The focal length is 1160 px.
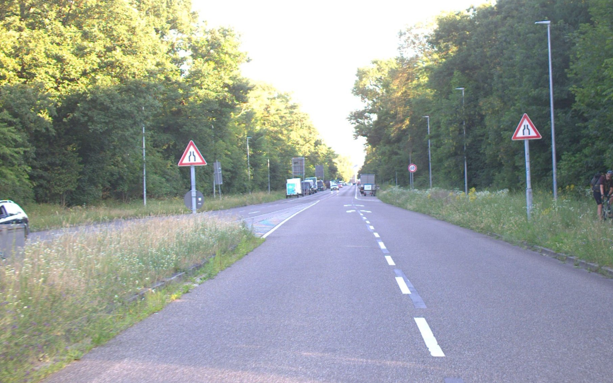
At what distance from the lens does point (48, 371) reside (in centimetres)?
901

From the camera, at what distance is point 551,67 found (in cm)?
5452

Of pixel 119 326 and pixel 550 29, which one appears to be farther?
pixel 550 29

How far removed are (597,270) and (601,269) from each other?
8cm

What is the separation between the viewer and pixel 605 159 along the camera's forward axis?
49822 millimetres

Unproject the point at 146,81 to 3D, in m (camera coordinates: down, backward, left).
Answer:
(-7.08, -74.87, 10.36)

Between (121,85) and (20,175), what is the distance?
12.7 meters

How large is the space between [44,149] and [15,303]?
2381 inches

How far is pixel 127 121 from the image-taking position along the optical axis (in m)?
73.9

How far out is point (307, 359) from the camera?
10.1 metres

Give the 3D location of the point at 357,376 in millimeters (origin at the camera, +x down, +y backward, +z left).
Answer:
(1498, -9438, -414)

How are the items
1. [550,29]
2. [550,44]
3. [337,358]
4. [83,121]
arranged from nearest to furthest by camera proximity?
1. [337,358]
2. [550,29]
3. [550,44]
4. [83,121]

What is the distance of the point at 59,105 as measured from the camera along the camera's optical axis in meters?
67.4

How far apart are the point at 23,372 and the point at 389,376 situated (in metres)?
2.89

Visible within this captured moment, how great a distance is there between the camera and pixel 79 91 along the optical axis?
3073 inches

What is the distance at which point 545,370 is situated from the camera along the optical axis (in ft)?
31.7

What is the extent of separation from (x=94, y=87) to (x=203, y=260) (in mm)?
52894

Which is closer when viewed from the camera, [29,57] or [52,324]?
[52,324]

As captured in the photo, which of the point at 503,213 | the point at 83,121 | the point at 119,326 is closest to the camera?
the point at 119,326

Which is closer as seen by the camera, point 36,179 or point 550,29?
point 550,29

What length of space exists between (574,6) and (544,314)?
41956 millimetres

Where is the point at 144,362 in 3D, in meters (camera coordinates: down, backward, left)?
(1.47, -9.95, 1.40)

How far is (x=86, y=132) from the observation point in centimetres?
7777
